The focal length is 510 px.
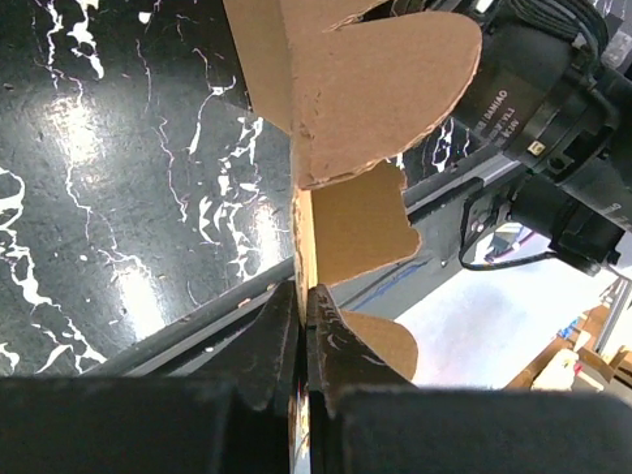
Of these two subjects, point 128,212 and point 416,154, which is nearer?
point 128,212

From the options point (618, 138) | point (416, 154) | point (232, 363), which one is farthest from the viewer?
point (416, 154)

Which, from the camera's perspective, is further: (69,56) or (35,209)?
(35,209)

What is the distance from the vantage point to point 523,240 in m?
0.683

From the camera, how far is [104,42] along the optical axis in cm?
23.4

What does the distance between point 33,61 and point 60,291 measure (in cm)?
12.6

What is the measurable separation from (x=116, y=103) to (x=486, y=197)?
0.412 metres

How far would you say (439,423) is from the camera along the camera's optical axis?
0.039 metres

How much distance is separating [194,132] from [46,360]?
0.161 meters

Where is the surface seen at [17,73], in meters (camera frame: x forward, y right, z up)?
(0.217, -0.131, 0.072)

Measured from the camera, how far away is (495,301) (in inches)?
28.85

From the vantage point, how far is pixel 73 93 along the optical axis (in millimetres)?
236

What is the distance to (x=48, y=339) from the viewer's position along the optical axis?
29.2cm

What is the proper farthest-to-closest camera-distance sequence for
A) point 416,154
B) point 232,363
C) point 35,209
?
point 416,154
point 35,209
point 232,363

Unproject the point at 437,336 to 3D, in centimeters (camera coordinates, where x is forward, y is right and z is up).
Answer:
(65.7, 15.5, -12.7)

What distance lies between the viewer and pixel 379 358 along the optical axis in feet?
0.289

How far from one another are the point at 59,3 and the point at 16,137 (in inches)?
2.50

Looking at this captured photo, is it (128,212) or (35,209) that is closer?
(35,209)

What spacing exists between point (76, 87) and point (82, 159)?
37 mm

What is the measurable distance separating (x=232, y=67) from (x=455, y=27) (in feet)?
0.610

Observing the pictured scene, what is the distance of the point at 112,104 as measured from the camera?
0.824ft

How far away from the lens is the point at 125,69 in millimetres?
246

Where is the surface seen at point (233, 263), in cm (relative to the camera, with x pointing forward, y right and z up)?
(36.2, -5.8, -1.9)
